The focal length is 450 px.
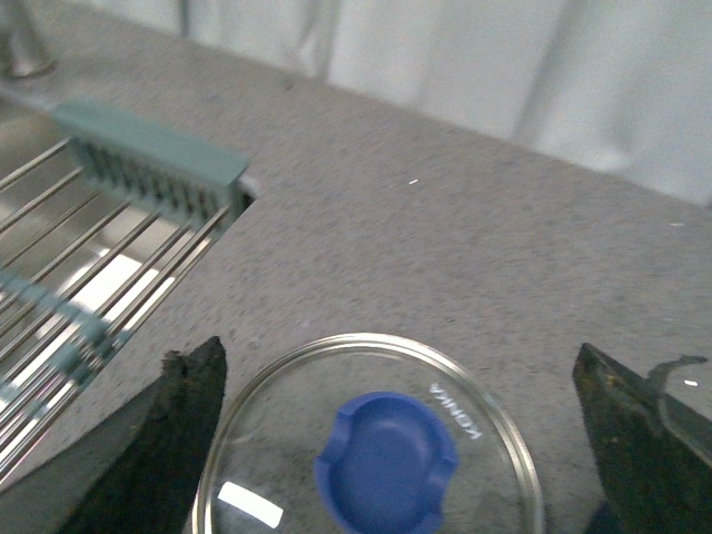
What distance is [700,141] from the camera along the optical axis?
0.369 metres

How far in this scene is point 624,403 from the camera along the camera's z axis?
83 millimetres

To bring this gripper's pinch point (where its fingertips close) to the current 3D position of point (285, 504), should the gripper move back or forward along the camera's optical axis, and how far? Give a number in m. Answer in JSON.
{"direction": "forward", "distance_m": 0.111}

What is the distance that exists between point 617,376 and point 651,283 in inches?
11.96

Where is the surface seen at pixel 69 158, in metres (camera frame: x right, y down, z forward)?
(-0.281, -0.113, 0.431)

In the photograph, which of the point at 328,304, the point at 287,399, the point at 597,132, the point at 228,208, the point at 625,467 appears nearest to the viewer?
the point at 625,467

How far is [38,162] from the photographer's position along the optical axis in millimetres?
405

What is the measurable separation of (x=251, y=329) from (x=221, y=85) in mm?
304

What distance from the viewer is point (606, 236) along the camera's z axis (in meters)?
0.364

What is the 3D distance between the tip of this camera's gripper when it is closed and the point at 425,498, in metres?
0.104

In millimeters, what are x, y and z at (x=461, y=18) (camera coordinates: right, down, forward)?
(91, -220, 379)

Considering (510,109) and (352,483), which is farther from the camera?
(510,109)

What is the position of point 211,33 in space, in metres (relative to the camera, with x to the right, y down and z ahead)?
(-0.163, -0.273, 0.500)

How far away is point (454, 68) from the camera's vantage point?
411 mm

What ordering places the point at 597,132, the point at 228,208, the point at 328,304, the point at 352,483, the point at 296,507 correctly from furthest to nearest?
the point at 597,132 → the point at 228,208 → the point at 328,304 → the point at 296,507 → the point at 352,483

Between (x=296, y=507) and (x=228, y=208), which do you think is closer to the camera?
(x=296, y=507)

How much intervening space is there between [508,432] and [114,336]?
26.0cm

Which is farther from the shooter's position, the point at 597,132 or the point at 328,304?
the point at 597,132

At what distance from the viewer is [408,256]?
328 millimetres

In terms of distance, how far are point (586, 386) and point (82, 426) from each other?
24.3 cm

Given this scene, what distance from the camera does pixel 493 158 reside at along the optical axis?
0.419 m

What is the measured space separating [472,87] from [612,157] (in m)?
0.147

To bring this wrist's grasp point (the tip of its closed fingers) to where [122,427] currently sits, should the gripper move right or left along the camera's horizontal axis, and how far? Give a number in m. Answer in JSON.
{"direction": "left", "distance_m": 0.047}

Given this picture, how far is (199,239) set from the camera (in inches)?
14.53

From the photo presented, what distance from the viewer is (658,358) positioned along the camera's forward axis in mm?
291

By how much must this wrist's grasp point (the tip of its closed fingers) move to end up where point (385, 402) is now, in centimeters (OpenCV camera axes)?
(0.3, 3.8, 9.4)

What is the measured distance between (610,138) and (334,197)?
26.2cm
